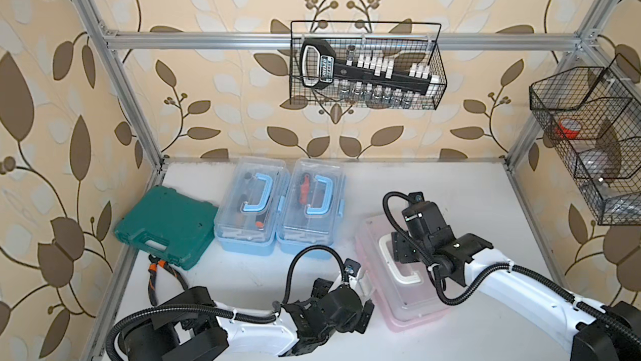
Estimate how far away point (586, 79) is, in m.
0.942
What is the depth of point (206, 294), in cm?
50.6
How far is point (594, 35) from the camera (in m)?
0.896
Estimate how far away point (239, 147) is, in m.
1.223
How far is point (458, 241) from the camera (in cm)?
63.5
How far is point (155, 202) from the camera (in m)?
1.069
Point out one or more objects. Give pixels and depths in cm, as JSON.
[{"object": "black socket set holder", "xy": [319, 66], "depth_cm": 87.1}, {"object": "orange screwdriver far box", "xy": [304, 189], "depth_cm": 105.0}, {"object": "green tool case", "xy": [182, 226], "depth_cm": 100.3}, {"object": "red tape roll", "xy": [569, 133], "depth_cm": 82.8}]
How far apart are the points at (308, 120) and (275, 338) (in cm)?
73.0
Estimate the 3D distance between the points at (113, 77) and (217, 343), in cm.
84.7
